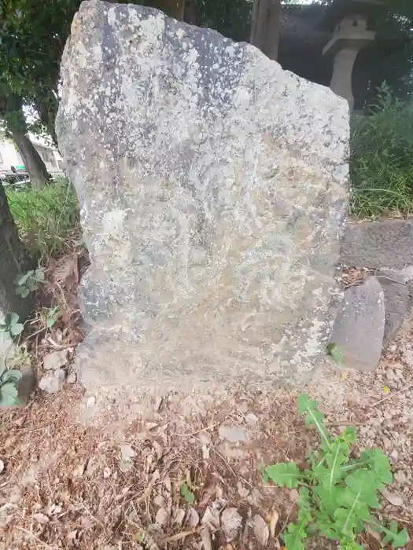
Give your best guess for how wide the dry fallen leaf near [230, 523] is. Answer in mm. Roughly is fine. Just about 47 millimeters.
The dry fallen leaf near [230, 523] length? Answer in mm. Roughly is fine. around 78 millimeters
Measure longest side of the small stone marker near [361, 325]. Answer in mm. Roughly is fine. I'd say 287 millimeters.
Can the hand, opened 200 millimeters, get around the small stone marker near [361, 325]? Yes
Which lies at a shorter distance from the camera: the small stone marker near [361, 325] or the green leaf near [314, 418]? The green leaf is nearer the lens.
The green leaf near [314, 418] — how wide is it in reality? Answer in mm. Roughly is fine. Looks like 47 millimeters.
